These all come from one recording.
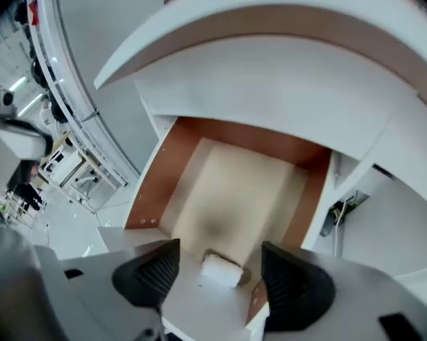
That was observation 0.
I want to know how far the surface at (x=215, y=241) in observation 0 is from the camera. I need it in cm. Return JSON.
{"estimate_cm": 22.0}
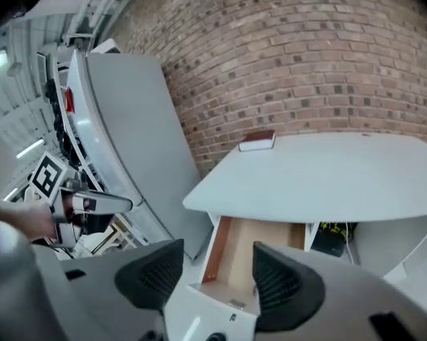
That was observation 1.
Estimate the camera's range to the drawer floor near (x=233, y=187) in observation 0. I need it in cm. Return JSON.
{"estimate_cm": 24.5}
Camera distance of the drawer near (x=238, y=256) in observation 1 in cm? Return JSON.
{"estimate_cm": 37.5}
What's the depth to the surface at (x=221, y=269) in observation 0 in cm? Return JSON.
{"estimate_cm": 16.7}
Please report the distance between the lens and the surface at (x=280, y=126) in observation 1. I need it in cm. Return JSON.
{"estimate_cm": 62.8}
